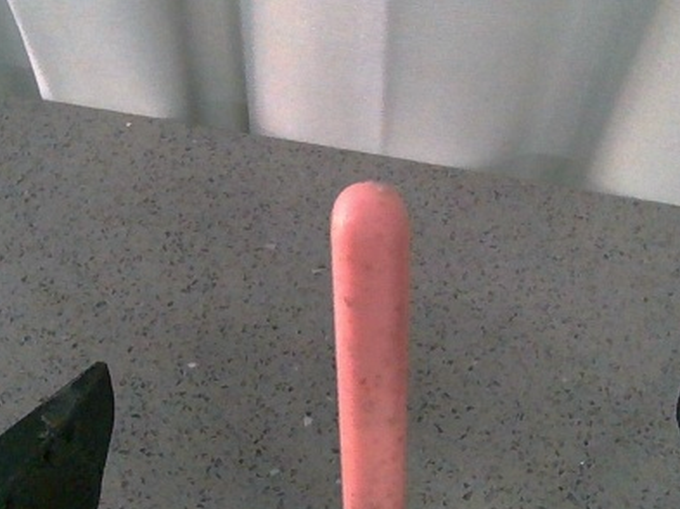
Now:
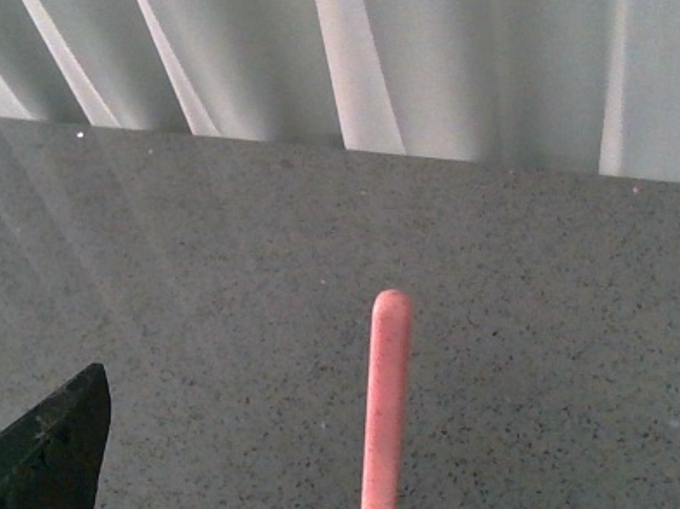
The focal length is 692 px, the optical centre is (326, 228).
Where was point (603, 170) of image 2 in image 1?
[39, 94]
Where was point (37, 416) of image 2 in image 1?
on the gripper
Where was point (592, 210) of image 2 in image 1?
[1, 142]
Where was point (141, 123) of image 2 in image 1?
out of view
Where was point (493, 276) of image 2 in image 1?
out of view
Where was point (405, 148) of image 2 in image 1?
out of view
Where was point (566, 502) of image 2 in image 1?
out of view
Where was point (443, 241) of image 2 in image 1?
out of view
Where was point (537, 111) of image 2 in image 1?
out of view
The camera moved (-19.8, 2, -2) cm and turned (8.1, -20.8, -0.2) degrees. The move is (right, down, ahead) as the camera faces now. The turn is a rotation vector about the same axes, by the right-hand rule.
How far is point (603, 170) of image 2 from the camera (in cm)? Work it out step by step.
Match in image 1: (39, 94)
Lens distortion: small
With the camera's turn undone = (39, 94) rotated by (-8.1, 20.8, 0.2) degrees = (308, 200)
Parallax in x = 308 - 603 = -295 px
Pixels from centre = 308 - 326 = -18 px
Depth = (focal length * move right - pixels from centre * move ahead) / parallax = (692 * (-19.8) - (-18) * (-2)) / (-295) = (-13701.6 - 36) / (-295) = -13737.6 / (-295) = 46.6 cm
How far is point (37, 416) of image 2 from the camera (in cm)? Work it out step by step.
Match in image 1: it moves with the camera, so can't triangulate
Estimated depth: about 8.5 cm
